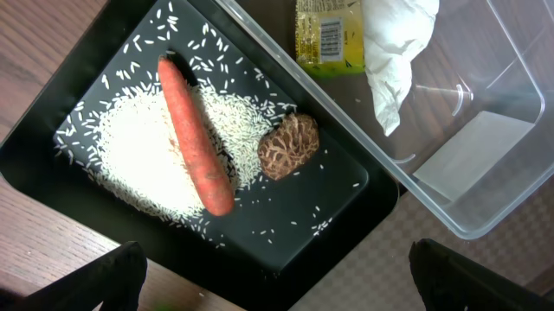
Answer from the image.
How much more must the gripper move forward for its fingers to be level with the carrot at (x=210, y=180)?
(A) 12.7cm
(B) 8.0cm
(A) 12.7cm

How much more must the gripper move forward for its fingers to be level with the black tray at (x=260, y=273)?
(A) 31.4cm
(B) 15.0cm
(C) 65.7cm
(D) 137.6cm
(B) 15.0cm

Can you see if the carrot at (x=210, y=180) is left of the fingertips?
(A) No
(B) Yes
(B) Yes

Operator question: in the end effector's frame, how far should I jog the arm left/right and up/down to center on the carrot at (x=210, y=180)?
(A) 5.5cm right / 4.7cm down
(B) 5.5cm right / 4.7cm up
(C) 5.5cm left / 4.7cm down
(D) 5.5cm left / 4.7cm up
(C) 5.5cm left / 4.7cm down

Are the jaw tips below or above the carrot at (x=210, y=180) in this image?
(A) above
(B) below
(B) below

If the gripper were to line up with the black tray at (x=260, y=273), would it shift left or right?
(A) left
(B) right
(A) left

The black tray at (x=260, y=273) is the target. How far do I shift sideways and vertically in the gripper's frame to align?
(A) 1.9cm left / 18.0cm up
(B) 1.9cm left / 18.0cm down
(B) 1.9cm left / 18.0cm down

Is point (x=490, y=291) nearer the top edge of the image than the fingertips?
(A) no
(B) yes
(A) no

